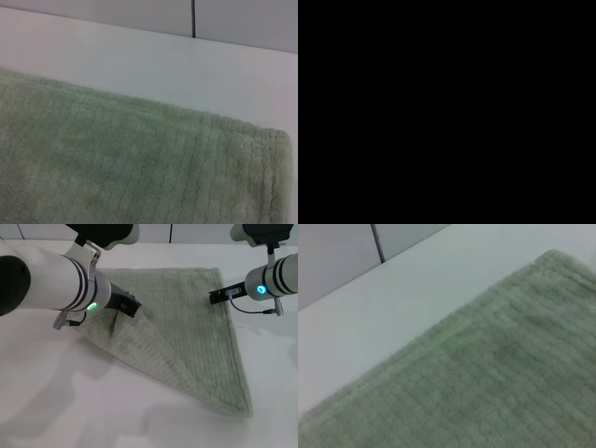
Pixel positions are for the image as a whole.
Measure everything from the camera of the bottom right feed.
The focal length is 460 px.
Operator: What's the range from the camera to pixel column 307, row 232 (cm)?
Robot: Roughly 37.5 centimetres from the viewpoint.
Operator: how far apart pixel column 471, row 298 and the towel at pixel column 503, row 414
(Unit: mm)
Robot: Just about 118 millimetres.
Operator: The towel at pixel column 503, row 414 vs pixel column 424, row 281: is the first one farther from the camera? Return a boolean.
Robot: false
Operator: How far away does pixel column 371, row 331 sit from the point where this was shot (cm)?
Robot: Its depth is about 39.2 centimetres.
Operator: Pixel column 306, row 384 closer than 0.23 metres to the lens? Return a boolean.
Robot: false
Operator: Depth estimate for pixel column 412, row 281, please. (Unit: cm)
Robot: The depth is 42.5 centimetres.
